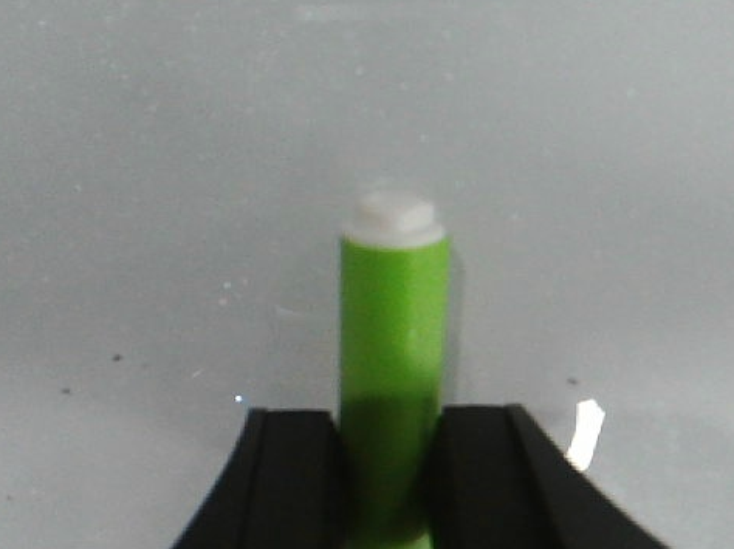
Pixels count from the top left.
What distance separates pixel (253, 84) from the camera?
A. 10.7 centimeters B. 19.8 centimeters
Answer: A.
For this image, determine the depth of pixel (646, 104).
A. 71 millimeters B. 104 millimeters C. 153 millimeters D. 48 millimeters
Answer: B.
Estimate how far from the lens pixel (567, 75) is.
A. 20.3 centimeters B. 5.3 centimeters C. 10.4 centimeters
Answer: C.
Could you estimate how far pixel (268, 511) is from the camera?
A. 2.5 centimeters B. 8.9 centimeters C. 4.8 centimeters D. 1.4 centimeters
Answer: B.
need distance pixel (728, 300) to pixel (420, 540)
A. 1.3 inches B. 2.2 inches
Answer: B.
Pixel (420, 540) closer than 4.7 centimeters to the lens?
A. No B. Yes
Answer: A.
